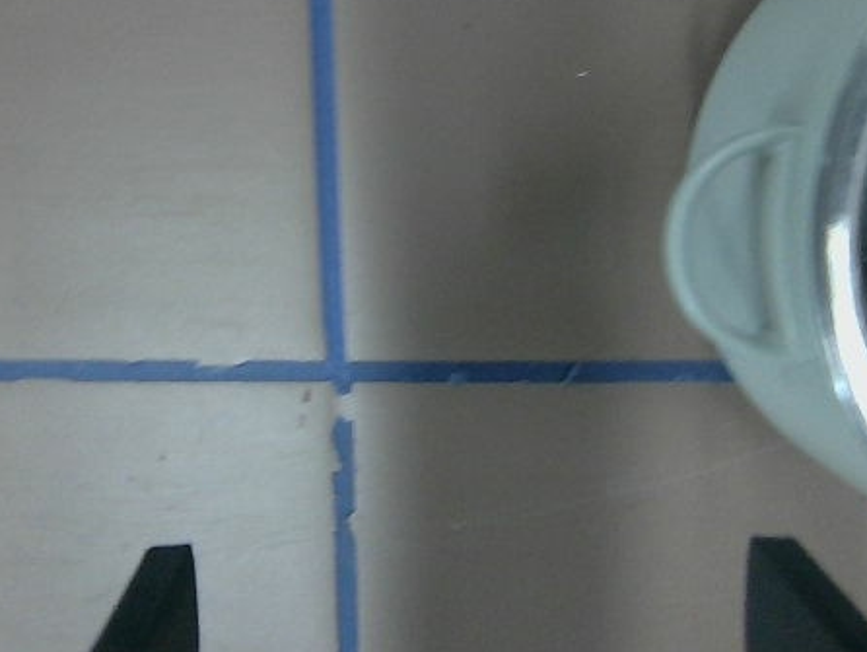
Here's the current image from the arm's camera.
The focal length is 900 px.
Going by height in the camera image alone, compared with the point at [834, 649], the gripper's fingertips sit higher.
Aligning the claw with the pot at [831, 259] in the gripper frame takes 111 mm right and 40 mm up.
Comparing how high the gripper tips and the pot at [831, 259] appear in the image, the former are lower.
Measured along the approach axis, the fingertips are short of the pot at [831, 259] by 102 mm.
